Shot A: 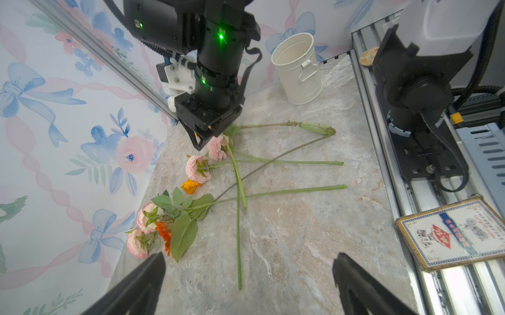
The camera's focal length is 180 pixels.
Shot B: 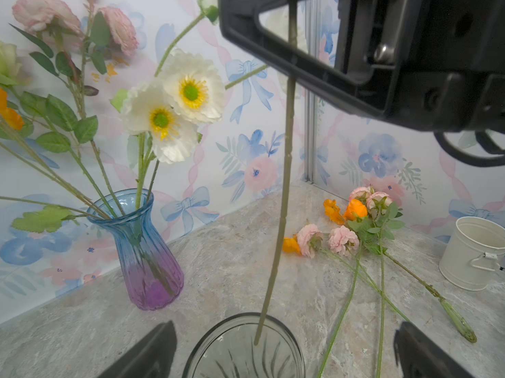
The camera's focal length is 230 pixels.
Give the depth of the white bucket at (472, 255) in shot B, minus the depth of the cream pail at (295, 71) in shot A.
6.9 cm
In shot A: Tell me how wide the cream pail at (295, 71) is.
8.5 cm
